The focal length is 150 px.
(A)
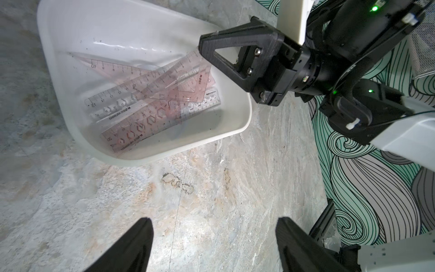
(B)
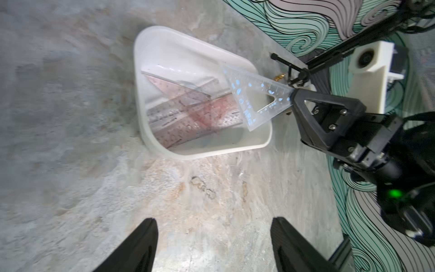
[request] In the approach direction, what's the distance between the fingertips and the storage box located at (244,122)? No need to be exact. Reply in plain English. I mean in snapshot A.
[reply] Around 180 mm forward.
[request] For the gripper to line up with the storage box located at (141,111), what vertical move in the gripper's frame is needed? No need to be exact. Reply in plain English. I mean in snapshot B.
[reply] You need 40 mm up.
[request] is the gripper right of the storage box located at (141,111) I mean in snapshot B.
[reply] Yes
